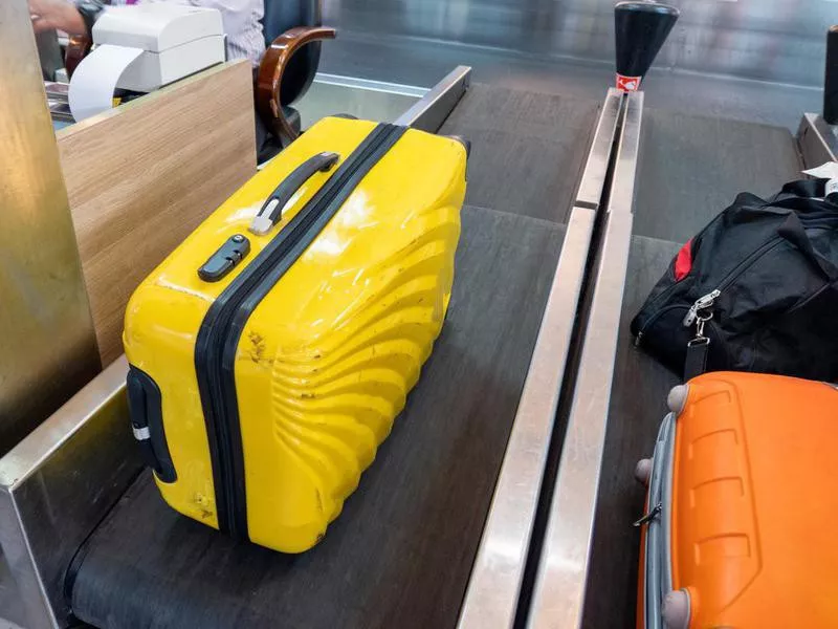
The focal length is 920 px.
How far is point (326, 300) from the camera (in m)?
1.30
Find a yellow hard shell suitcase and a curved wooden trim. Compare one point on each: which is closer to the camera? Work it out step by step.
Yellow hard shell suitcase: at (296, 329), depth ≈ 126.3 cm
Curved wooden trim: at (277, 71), depth ≈ 251.3 cm
Comparison: 126.3 < 251.3
Closer: yellow hard shell suitcase
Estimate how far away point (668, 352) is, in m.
1.76
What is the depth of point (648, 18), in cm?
280.8
